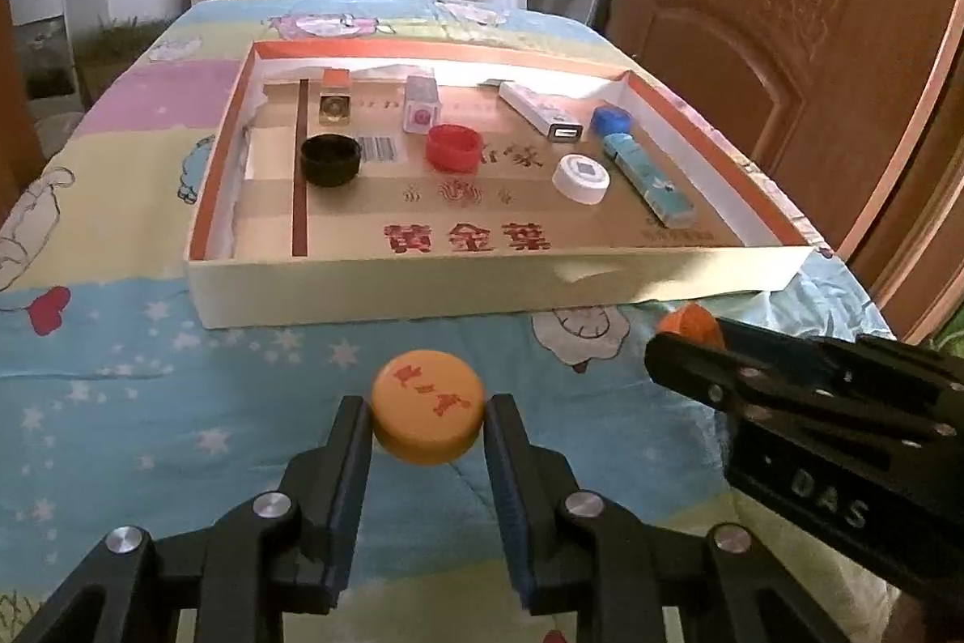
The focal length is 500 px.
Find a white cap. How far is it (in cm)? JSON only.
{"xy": [582, 177], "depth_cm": 24.8}
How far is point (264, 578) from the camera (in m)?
0.061
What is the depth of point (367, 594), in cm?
11.4
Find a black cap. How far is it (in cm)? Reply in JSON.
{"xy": [330, 159], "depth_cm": 23.5}
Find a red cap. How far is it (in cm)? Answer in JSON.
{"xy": [453, 146], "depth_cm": 25.7}
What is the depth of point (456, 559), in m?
0.125
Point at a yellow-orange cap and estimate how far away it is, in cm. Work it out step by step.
Location: (427, 406)
Edges: (427, 350), (427, 466)
Size in pixels = 466 - 350 = 116 px
Real size ≈ 3.0 cm
Distance = focal length × real size / size in pixels = 500 × 3.0 / 116 = 12.9 cm
